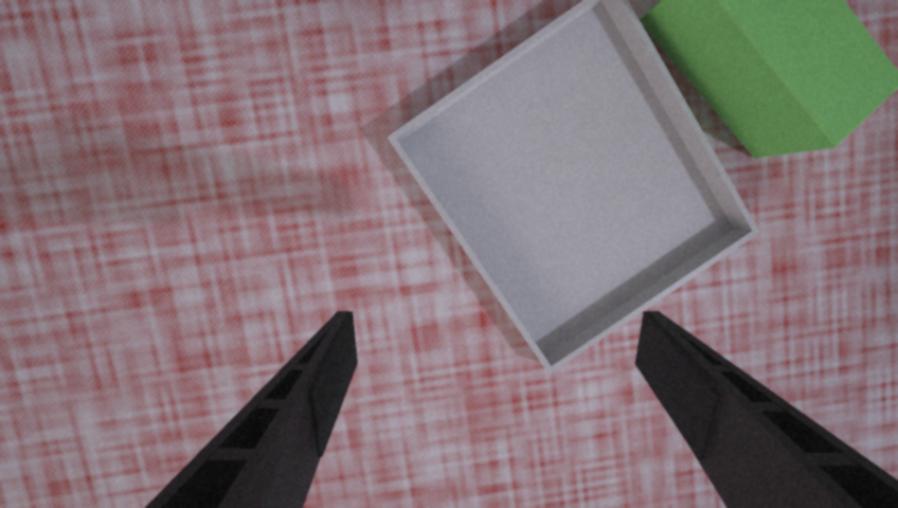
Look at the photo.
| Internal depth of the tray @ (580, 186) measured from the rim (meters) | 0.012 |
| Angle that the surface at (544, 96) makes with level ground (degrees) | 0 |
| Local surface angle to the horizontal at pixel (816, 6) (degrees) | 0 |
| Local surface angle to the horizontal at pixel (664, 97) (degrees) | 89 |
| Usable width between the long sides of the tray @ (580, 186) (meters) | 0.114 |
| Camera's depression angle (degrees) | 82 |
